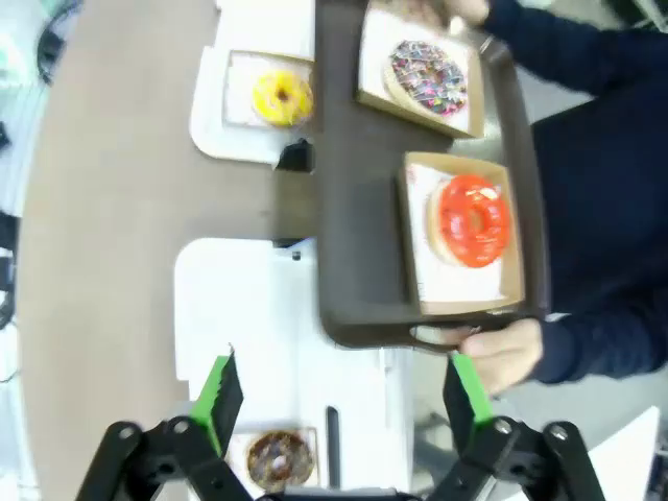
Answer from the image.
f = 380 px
I'm trying to figure out if the surface at x=449, y=301 or the surface at x=55, y=299 is closer to the camera. Which?
Options: the surface at x=449, y=301 | the surface at x=55, y=299
Answer: the surface at x=449, y=301
Relative to the camera, is the surface at x=479, y=287 nearer than the surface at x=586, y=61?
Options: No | Yes
Answer: Yes
Next, the distance between the surface at x=82, y=53 and the surface at x=55, y=299.
Options: 57.9 centimetres | 38.0 centimetres
Answer: 38.0 centimetres
How far from the camera would you say the surface at x=149, y=401 is?
Options: 43.1 centimetres | 167.2 centimetres | 84.9 centimetres
Answer: 43.1 centimetres
How far does the camera sit from the surface at x=82, y=53?
Options: 43.6 centimetres | 21.2 centimetres
Answer: 43.6 centimetres
From the camera, how far is the surface at x=17, y=181?
Options: 49.9 centimetres | 32.3 centimetres | 20.9 centimetres
Answer: 49.9 centimetres
